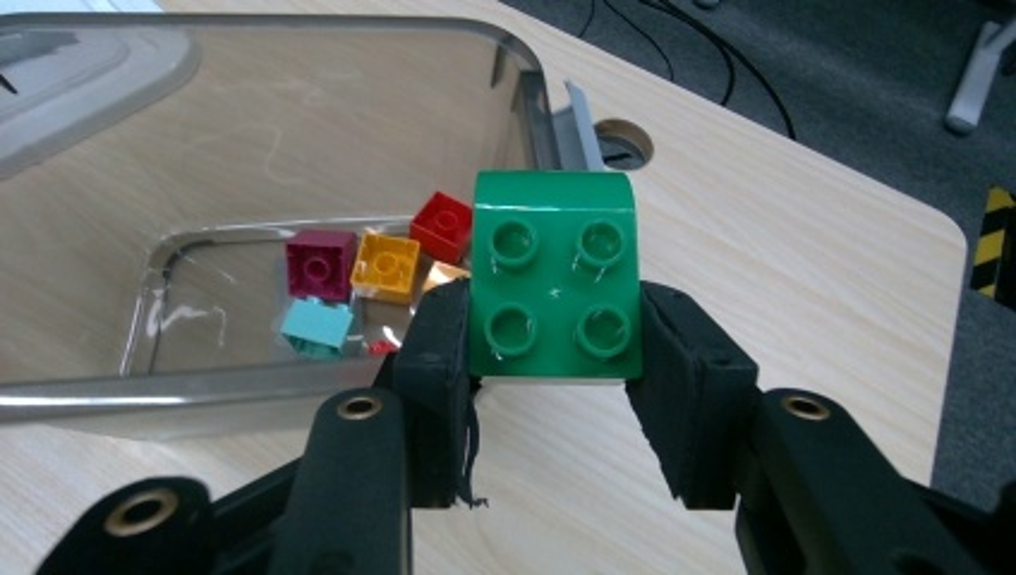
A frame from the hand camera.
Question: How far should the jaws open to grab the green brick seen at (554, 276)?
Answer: approx. 3.1 cm

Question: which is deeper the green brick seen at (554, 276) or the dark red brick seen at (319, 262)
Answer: the dark red brick

